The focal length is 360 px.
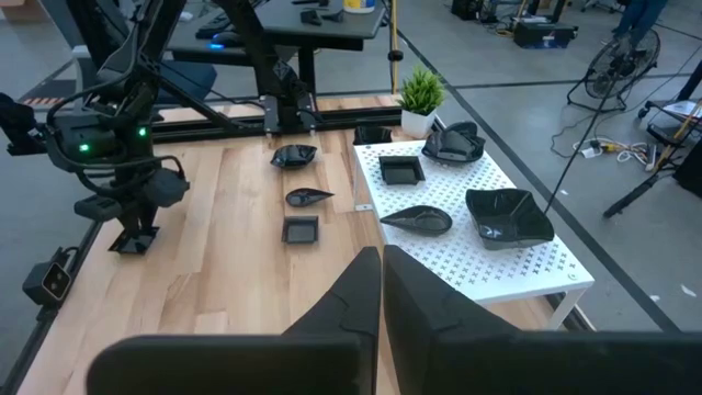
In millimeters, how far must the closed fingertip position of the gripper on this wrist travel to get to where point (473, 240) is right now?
365

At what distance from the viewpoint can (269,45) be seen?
73.1 cm

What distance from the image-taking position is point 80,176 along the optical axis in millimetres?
481

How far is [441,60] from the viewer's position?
3.707 meters

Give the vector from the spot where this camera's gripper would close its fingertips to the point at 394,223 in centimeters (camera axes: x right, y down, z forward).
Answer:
(4.6, 1.1, 33.6)

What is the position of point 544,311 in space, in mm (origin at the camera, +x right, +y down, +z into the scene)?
(287, 163, 517)

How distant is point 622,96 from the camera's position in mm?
3146

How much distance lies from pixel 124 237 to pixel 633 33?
3570mm

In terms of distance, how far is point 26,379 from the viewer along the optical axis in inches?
17.49

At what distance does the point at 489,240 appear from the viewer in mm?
413

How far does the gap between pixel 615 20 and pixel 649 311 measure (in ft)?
16.882

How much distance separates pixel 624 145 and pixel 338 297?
3.247 metres

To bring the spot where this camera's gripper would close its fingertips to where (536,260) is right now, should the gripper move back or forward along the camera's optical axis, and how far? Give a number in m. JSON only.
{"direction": "forward", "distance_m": 0.311}

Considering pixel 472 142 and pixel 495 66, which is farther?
pixel 495 66

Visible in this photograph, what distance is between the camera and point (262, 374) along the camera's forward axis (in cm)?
3.5

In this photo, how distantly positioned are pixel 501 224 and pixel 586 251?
1.762 m

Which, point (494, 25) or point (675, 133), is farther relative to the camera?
point (494, 25)

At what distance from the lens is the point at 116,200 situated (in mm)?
527

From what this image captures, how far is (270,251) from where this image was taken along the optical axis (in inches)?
23.73

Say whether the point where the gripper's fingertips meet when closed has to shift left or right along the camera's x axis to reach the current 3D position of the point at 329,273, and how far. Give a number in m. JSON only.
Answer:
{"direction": "left", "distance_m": 0.041}

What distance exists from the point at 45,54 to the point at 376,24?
3.989 meters

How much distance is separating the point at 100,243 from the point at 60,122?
9.69 inches

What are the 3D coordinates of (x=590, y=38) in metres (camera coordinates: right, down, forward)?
(2.998, -1.987, 4.359)

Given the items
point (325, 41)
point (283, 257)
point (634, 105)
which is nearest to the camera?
point (283, 257)

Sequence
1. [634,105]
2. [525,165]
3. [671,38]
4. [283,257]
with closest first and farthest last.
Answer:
[283,257]
[525,165]
[634,105]
[671,38]

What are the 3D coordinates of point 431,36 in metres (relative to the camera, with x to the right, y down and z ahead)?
(1.019, -1.997, 4.350)

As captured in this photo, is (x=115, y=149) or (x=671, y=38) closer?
(x=115, y=149)
